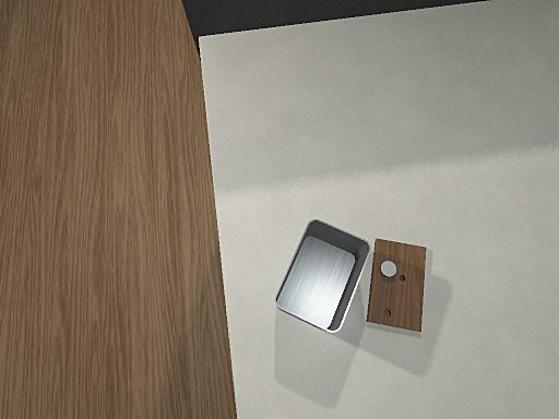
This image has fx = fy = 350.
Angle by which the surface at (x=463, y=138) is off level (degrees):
0
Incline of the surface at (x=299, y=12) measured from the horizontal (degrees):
90
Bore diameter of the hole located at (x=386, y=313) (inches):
0.5
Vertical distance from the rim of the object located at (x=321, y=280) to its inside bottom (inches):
3.5
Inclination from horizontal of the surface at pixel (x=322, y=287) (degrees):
0
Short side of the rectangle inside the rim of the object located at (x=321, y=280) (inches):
3.3
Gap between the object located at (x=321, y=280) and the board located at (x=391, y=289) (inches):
1.0
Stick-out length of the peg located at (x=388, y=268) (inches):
0.4
